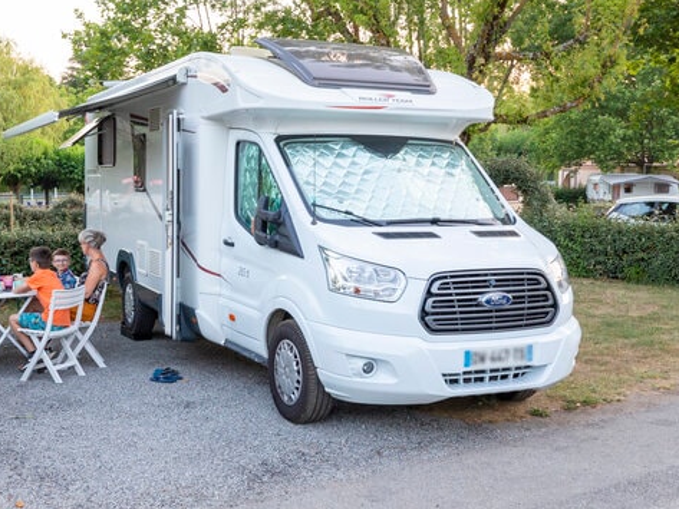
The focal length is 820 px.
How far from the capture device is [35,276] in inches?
285

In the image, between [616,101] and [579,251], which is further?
[616,101]

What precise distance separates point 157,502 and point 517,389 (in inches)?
99.1

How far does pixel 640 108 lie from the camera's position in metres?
21.5

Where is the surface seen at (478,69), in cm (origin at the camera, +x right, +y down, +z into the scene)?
(204, -273, 1220)

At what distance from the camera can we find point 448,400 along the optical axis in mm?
6639

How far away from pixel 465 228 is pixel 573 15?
8762mm

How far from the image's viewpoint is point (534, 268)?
564cm

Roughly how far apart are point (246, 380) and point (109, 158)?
3733 millimetres

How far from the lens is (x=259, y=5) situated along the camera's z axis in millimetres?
13762

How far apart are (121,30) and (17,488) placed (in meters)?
10.6

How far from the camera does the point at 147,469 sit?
4.99 meters

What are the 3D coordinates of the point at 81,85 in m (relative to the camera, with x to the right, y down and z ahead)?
(-4.98, -3.27, 15.54)

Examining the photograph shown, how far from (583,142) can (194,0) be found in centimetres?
2842

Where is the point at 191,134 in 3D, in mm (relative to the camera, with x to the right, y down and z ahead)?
(-1276, -1041, 7012)

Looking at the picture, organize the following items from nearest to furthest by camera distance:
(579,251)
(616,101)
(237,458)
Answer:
(237,458) → (579,251) → (616,101)

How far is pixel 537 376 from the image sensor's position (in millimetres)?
5676

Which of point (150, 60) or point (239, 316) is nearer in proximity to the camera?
point (239, 316)

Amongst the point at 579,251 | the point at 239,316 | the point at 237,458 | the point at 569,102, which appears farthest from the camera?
the point at 579,251

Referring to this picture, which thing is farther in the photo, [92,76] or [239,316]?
[92,76]

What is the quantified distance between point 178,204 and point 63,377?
6.23 ft

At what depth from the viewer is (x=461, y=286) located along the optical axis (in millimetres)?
5398

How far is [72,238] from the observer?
11973mm
